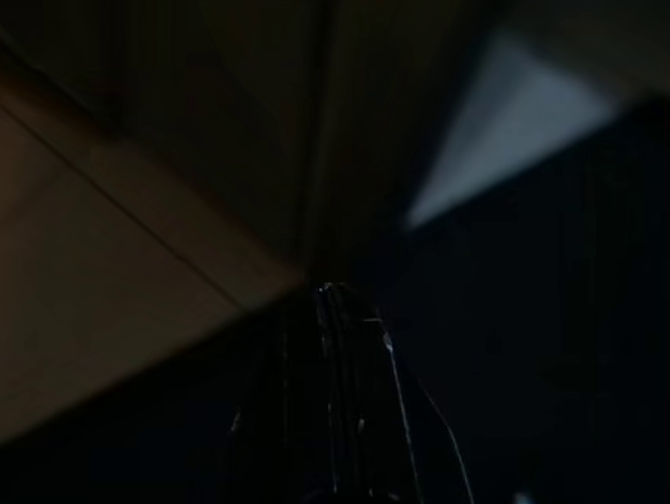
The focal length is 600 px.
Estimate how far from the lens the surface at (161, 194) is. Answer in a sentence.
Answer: The surface at (161, 194) lies at roughly 789 mm from the camera.
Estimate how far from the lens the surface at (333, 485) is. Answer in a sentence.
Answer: The surface at (333, 485) lies at roughly 69 mm from the camera.
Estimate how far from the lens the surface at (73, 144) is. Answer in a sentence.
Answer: The surface at (73, 144) lies at roughly 811 mm from the camera.
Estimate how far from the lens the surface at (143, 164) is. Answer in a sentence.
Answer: The surface at (143, 164) lies at roughly 804 mm from the camera.
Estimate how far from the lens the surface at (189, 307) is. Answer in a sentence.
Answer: The surface at (189, 307) lies at roughly 734 mm from the camera.
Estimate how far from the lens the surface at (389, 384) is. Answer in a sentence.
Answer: The surface at (389, 384) lies at roughly 79 mm from the camera.
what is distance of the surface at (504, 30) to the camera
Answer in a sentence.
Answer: From where the picture was taken, the surface at (504, 30) is about 875 mm away.
